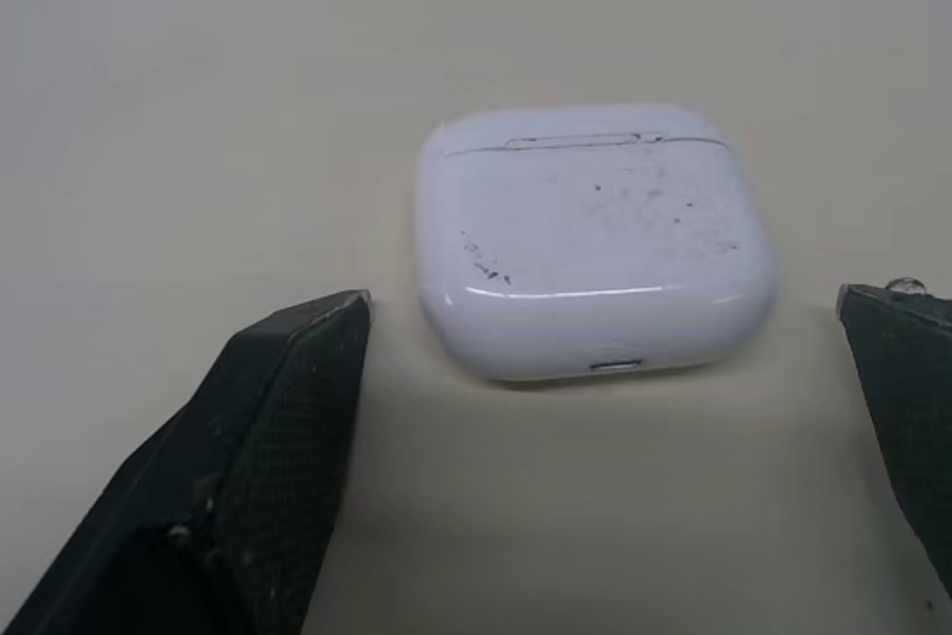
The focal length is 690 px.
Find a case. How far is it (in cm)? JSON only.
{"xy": [593, 239], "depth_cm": 9.1}
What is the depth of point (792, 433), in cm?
9.8
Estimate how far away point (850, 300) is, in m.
0.094
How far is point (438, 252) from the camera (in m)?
0.090
